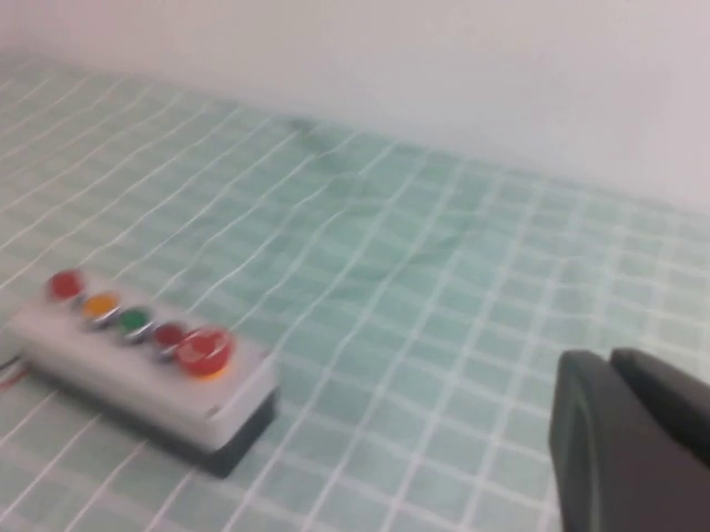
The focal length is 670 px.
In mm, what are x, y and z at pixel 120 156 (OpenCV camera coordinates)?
(-280, -146, 838)

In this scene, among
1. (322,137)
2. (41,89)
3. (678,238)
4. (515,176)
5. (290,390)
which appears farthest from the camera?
(41,89)

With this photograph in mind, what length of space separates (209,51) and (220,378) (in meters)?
0.598

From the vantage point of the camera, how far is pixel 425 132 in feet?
2.729

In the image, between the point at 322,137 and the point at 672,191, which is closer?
the point at 672,191

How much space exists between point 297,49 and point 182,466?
1.839 ft

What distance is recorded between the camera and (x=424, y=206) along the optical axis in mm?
746

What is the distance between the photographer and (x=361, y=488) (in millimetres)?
472

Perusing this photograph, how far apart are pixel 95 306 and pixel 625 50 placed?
1.807ft

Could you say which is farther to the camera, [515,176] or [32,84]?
[32,84]

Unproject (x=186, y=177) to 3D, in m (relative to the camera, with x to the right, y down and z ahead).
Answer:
(-0.189, -0.114, 0.799)

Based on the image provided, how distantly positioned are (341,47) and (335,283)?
334 mm

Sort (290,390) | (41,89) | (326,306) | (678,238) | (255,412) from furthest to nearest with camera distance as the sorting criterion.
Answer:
1. (41,89)
2. (678,238)
3. (326,306)
4. (290,390)
5. (255,412)

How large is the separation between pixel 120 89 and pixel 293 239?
0.468 metres

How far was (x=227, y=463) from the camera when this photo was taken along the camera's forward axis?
0.472 m

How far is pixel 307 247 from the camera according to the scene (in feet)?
2.248

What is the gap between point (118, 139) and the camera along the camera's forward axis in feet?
2.872

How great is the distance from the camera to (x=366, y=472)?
0.482m

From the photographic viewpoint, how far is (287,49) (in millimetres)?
856

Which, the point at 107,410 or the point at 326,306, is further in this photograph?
the point at 326,306

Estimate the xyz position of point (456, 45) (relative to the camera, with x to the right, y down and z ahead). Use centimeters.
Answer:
(12.3, -25.4, 74.9)

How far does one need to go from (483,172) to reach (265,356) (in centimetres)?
42.9

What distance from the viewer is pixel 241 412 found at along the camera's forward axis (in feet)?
1.520
